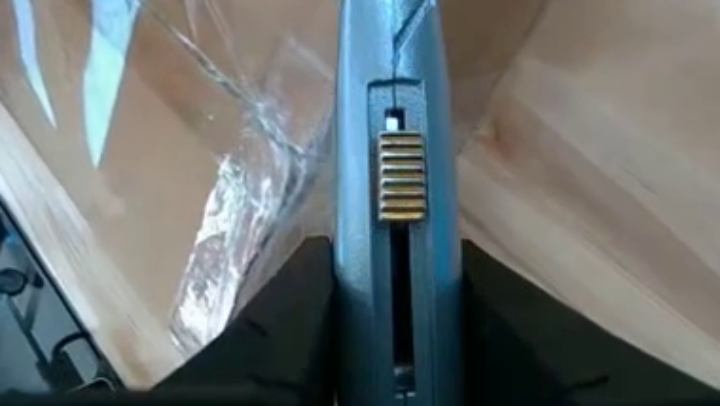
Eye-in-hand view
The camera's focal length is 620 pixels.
Measured from the camera, the point at x=554, y=76 is 22.0 centimetres away.
Seen from the camera, the point at x=72, y=274 lies further off than the point at x=501, y=270 by about 38.6 centimetres.
The camera sees the point at x=158, y=209 at a depth of 23.3 centimetres.
Measured from the camera, the point at x=241, y=355 is 6.5 centimetres away.
The vector from the point at x=554, y=76 to the point at x=679, y=88 has a length of 4.1 centimetres.
In this image, the depth of the point at x=633, y=48 is roughly 20.2 centimetres.
